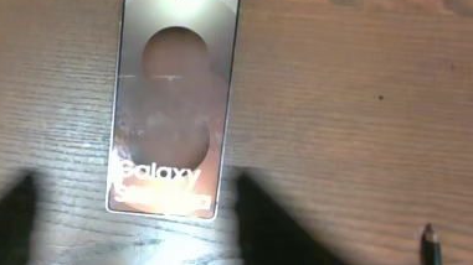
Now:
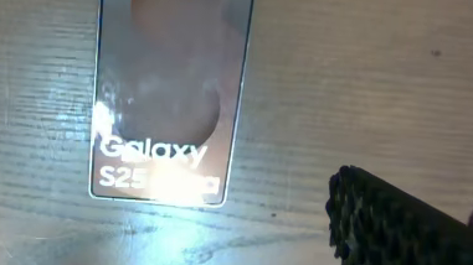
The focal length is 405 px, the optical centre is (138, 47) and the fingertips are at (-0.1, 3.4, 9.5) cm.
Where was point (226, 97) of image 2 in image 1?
[214, 131]
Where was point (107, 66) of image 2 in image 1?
[123, 105]
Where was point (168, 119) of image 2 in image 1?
[169, 148]
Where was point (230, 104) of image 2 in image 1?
[217, 137]
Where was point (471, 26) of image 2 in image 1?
[407, 77]
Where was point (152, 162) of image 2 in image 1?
[156, 183]
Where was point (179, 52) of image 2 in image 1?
[177, 95]
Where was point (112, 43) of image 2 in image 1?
[127, 88]
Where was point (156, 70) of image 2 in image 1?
[160, 109]
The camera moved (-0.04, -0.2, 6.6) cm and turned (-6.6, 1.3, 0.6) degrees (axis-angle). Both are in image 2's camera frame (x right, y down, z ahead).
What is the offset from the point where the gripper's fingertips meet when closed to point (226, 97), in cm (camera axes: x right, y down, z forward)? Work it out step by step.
Same point in image 1: (214, 131)
Lens distortion: small
Corrected for the turn = (214, 131) rotated by (6.6, -1.3, -0.6) degrees = (204, 82)
Disparity in x = 204 − 226 = -22 px
Pixels from centre = 204 − 138 = 66 px
Depth = (focal length × move right − pixels from centre × move ahead) ÷ disparity = (405 × (-0.04) − 66 × 6.6) ÷ (-22) = (-16.2 − 435.6) ÷ (-22) = -451.8 ÷ (-22) = 20.5 cm
Right of the camera = (x − centre x) × depth ÷ focal length = (226 − 138) × 20.5 ÷ 405 = 4.5 cm
Down from the camera = (y − centre y) × depth ÷ focal length = (97 − 47) × 20.5 ÷ 405 = 2.5 cm
Offset = (right, down, depth) − fingertips = (4.5, 2.5, 20.5) − (-0.1, 3.4, 9.5) = (4.6, -0.9, 11.0) cm
Between the fingers? no
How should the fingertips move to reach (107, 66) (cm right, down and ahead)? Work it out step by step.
Same point in image 1: (123, 105)
Lens distortion: small
Corrected for the turn = (123, 105) rotated by (6.6, -1.3, -0.6) degrees = (114, 58)
Disparity in y = 58 − 66 = -8 px, too small to triangulate
Estimated depth ≈ 20.7 cm
Right of the camera = (x − centre x) × depth ÷ focal length = (107 − 138) × 20.7 ÷ 405 = -1.6 cm
Down from the camera = (y − centre y) × depth ÷ focal length = (66 − 47) × 20.7 ÷ 405 = 1.0 cm
Offset = (right, down, depth) − fingertips = (-1.6, 1.0, 20.7) − (-0.1, 3.4, 9.5) = (-1.5, -2.4, 11.2) cm
Between the fingers? no
